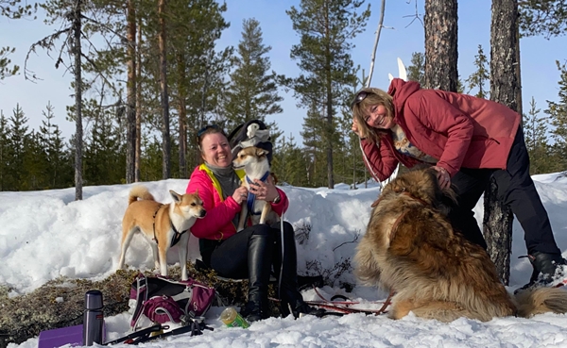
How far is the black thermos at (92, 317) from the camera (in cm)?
260.9
